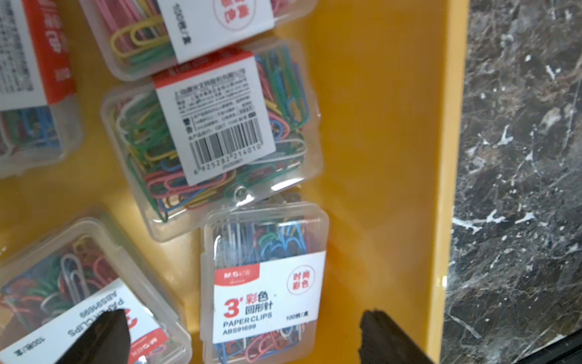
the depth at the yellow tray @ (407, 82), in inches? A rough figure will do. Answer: Somewhere near 4 in.
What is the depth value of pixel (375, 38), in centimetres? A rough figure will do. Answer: That's 9 cm.
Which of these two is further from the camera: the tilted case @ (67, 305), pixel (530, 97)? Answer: Pixel (530, 97) is further.
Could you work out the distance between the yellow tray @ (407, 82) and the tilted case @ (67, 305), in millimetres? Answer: Approximately 125 mm.
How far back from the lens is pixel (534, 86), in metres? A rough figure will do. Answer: Close to 0.19 m.
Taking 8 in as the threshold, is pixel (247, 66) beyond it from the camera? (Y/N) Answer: N.
